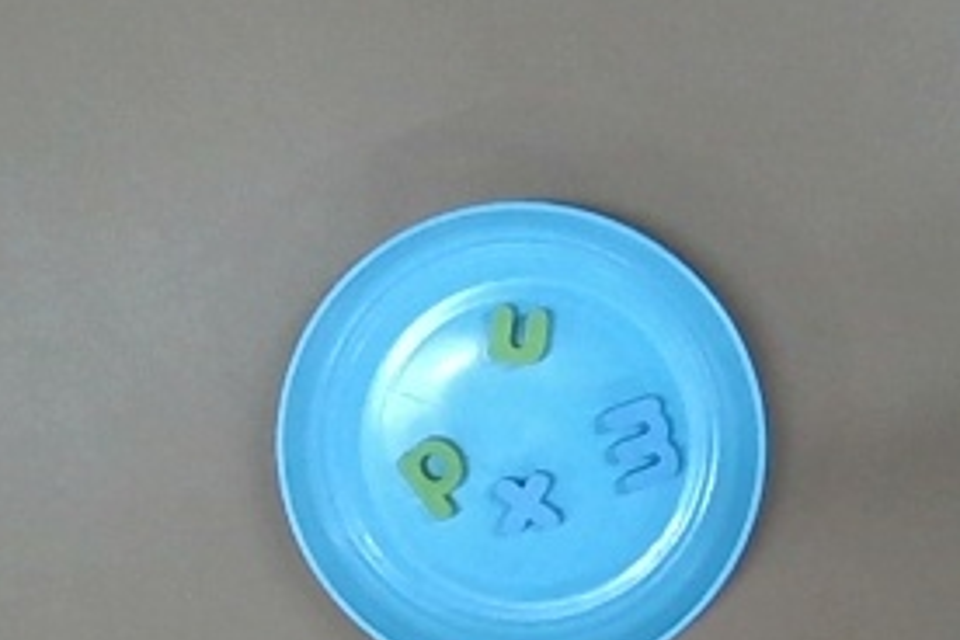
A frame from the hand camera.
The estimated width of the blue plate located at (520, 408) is 20.0cm.
